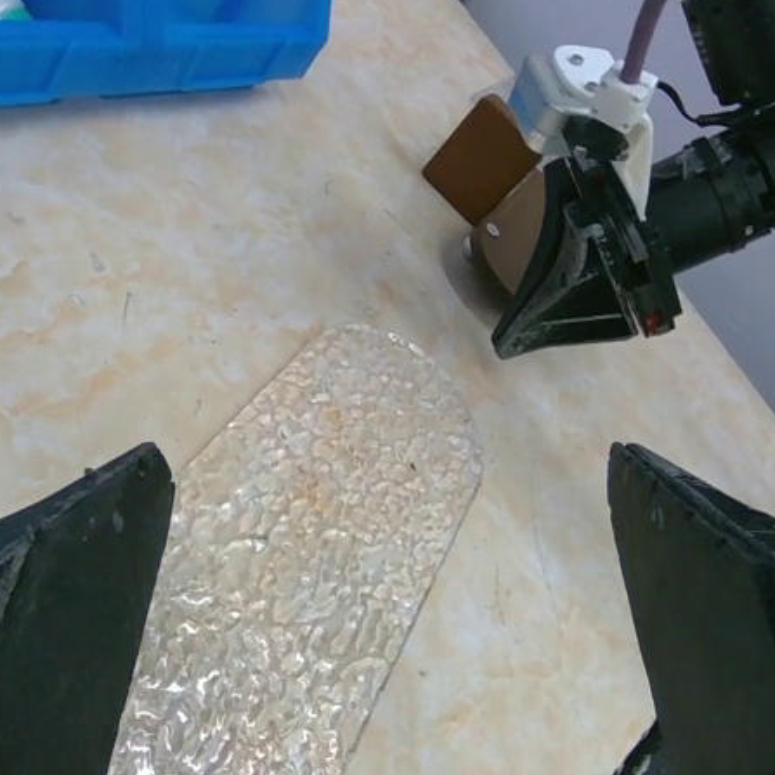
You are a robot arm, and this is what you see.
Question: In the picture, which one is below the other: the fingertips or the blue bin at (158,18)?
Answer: the fingertips

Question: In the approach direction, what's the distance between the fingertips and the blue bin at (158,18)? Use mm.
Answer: 278

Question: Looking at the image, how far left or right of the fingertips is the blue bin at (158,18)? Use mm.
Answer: left by 112

